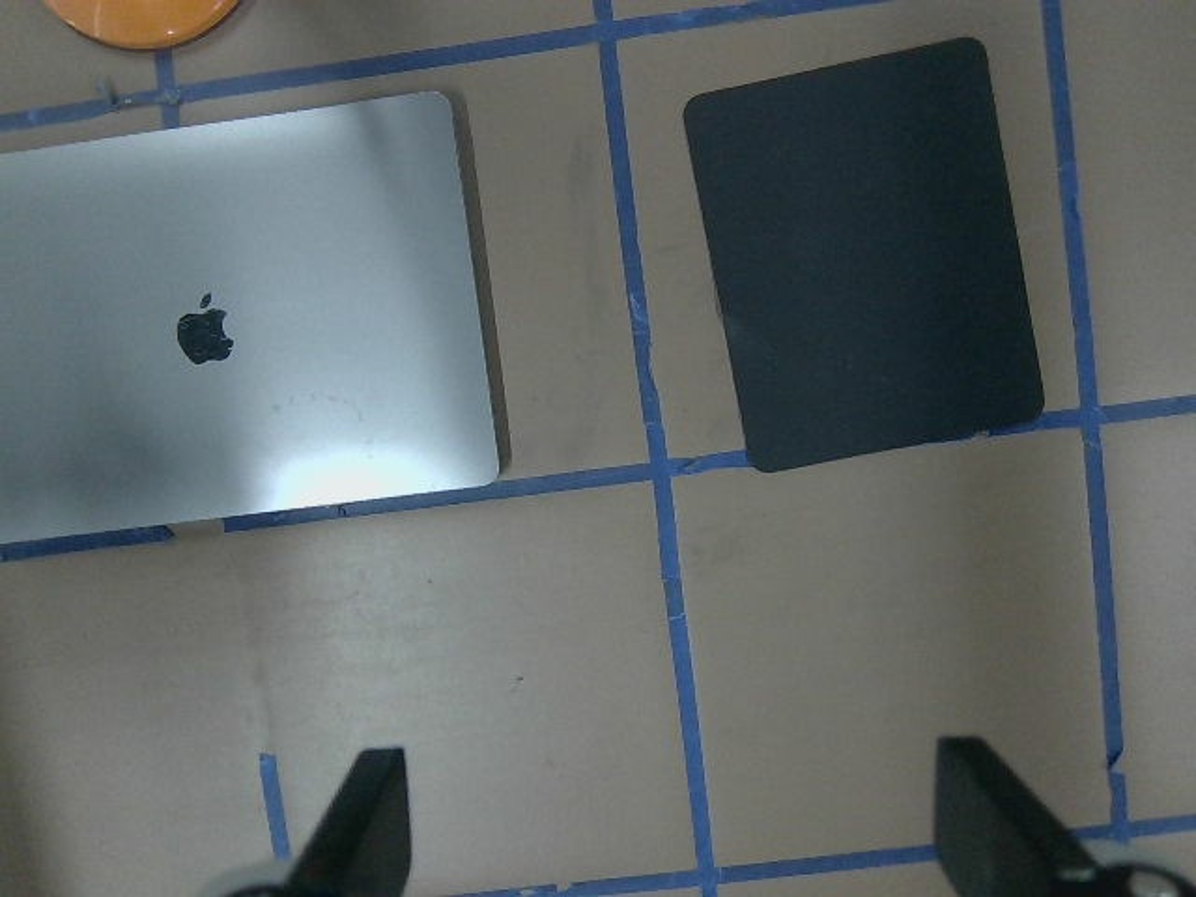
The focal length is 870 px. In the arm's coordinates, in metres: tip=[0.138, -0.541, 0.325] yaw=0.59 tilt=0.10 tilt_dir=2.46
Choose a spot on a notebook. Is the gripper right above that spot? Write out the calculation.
Notebook: at (245, 318)
Spot straight below the gripper: (643, 542)
Error right in the image ≈ -0.218 m
Error up in the image ≈ 0.129 m
Image right, in the arm's axes = (cos(yaw), sin(yaw)) = (cos(0.59), sin(0.59)) = (0.831, 0.556)
Image up, in the arm's axes = (-sin(yaw), cos(yaw)) = (-0.556, 0.831)
Move = error right × image right + error up × image up = -0.218 × (0.831, 0.556) + 0.129 × (-0.556, 0.831) = (-0.253, -0.014) m
Goal = tip + move = (0.138, -0.541) + (-0.253, -0.014) = (-0.115, -0.555) m
Length of the move = √((-0.253)² + (-0.014)²) = 0.253 m
Lined up (within 0.02 m)? 0.253 ≥ 0.02, so no
